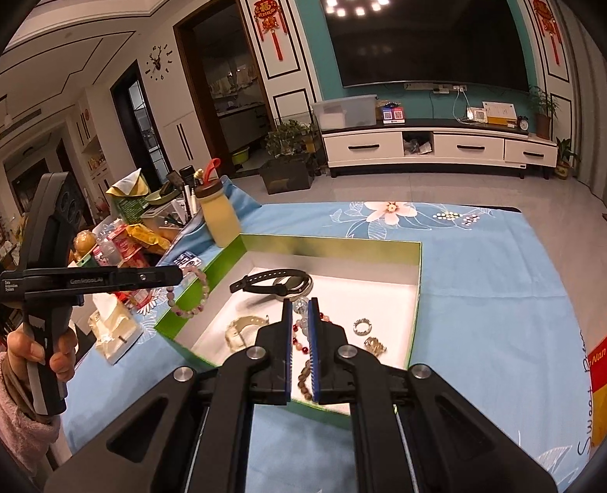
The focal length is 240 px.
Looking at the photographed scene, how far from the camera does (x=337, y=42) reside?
4.448 feet

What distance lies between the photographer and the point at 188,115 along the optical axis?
2206 mm

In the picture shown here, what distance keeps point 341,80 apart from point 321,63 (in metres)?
0.245

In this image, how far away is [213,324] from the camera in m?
0.320

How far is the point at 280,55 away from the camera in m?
1.561

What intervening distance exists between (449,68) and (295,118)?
141.3 cm

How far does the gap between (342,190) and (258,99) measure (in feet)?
9.405

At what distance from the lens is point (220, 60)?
3011 mm

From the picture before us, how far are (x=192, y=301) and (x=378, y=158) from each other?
169.1cm

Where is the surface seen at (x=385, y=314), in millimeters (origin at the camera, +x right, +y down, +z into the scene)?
(100, 83, 272)

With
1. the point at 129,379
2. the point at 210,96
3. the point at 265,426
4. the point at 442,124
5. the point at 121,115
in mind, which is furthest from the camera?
the point at 121,115

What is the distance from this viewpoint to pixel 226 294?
35.2 cm

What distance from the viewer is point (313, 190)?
1.769 m

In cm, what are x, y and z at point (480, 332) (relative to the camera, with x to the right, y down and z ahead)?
(20.5, 10.0, 20.8)

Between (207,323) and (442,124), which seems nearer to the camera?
(207,323)

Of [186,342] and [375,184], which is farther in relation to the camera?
[375,184]

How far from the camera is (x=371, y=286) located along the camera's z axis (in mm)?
314

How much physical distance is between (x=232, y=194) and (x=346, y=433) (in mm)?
525

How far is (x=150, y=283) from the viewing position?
0.562 feet

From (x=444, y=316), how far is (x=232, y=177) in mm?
2787

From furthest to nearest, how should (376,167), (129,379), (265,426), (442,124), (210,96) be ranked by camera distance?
(210,96) > (376,167) > (442,124) > (129,379) > (265,426)

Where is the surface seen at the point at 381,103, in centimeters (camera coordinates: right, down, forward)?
(60.2, -110.4, 154.1)

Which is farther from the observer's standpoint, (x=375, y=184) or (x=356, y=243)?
(x=375, y=184)
